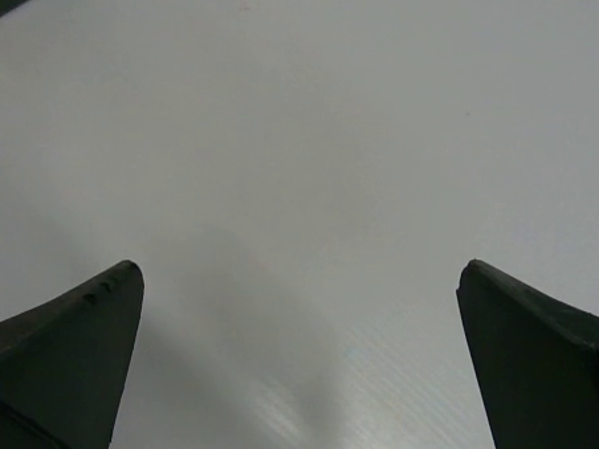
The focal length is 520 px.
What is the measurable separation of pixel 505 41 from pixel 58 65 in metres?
0.32

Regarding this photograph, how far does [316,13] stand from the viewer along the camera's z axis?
0.38 m

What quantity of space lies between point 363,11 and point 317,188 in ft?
0.49

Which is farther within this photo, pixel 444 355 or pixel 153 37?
pixel 153 37

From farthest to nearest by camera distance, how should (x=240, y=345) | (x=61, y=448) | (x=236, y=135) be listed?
(x=236, y=135), (x=240, y=345), (x=61, y=448)

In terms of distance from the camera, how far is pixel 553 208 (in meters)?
0.34

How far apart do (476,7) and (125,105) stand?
0.27m

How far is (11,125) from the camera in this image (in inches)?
12.76

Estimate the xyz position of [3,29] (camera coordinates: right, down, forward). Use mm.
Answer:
(-201, -132, 346)

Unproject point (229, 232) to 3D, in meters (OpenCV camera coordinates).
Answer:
(-0.042, 0.005, 0.316)

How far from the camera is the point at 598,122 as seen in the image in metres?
0.37

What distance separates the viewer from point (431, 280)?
1.047 ft

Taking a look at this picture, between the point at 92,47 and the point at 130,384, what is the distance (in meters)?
0.22

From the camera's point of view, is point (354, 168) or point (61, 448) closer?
point (61, 448)

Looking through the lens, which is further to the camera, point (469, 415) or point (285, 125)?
point (285, 125)

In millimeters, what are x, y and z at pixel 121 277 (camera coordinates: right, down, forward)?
(-45, 13, 134)

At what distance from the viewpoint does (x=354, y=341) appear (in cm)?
30.3

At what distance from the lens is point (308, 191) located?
0.33 metres

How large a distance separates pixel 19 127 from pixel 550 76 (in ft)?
1.22

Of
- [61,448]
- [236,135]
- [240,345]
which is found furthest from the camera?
[236,135]

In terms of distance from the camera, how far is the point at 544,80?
0.38 meters

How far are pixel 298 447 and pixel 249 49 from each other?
255 millimetres

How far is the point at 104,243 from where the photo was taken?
1.005 feet
